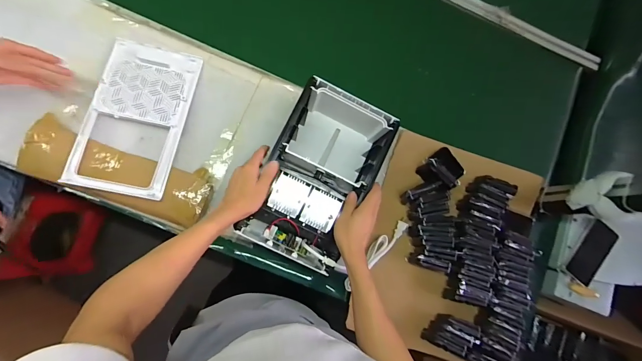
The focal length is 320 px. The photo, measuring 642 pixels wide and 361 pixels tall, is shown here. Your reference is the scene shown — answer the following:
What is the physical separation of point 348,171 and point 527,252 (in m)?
0.45

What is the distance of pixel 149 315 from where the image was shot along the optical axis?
1.302 ft

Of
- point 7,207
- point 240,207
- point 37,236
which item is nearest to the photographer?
point 240,207

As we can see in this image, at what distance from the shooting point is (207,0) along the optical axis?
909 mm

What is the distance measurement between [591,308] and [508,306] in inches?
11.64

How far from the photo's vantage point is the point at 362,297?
0.53 meters

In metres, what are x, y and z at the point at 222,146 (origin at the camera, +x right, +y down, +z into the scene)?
(-0.231, -0.079, 0.740)

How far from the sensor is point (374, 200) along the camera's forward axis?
0.62m

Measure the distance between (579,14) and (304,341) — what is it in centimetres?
129.2

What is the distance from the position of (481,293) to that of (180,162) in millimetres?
738

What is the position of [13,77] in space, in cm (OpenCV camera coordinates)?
(-62.4, -20.9, 64.1)

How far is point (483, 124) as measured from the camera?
1.03 meters

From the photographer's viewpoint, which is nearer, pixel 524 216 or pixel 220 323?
pixel 220 323

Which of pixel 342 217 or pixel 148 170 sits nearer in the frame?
pixel 342 217

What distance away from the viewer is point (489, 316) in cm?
71.9

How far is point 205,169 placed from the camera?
721 millimetres

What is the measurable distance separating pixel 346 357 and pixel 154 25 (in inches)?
32.18

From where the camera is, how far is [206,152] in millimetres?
725

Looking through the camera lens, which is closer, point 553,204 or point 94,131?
point 94,131

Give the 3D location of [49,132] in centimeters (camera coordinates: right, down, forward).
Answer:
(-59.2, -10.5, 68.7)

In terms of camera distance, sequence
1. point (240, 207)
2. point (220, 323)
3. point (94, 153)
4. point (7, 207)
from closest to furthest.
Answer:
point (220, 323) < point (240, 207) < point (94, 153) < point (7, 207)

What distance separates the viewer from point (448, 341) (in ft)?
2.22

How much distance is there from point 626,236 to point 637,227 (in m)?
0.09
